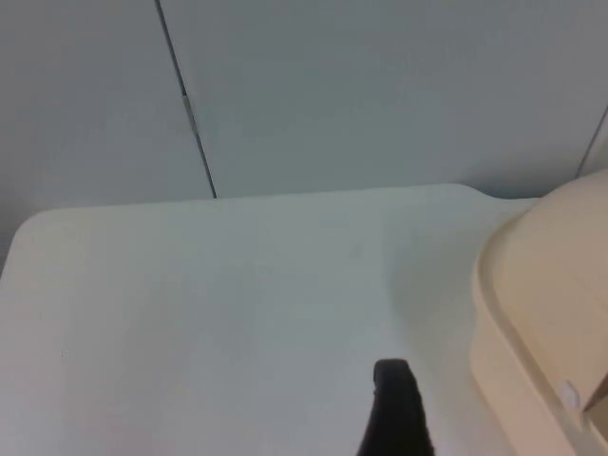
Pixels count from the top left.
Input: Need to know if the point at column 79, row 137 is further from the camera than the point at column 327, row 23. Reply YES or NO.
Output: YES.
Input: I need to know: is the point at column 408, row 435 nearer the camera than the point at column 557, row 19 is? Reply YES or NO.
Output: YES.
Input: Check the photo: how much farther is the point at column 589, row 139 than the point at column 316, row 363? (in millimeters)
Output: 82 mm.
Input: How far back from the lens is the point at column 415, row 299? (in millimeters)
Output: 556 mm.
